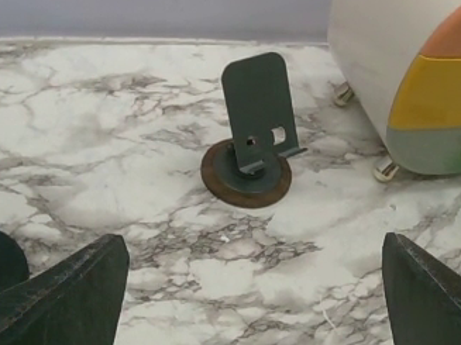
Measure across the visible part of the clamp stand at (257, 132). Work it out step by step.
True size ≈ 15.1 cm
Edges: (241, 205), (276, 53)
Size in the image = √((276 − 241)² + (205 − 53)²) = 156 px
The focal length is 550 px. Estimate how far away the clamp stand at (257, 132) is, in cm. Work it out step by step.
Distance from the camera = focal length × true size ÷ size in the image = 550 × 15.1 ÷ 156 = 53.2 cm
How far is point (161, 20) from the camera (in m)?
0.696
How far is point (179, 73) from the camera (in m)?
0.664
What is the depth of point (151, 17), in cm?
68.9
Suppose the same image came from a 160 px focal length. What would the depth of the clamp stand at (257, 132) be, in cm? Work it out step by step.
Distance from the camera = focal length × true size ÷ size in the image = 160 × 15.1 ÷ 156 = 15.5 cm
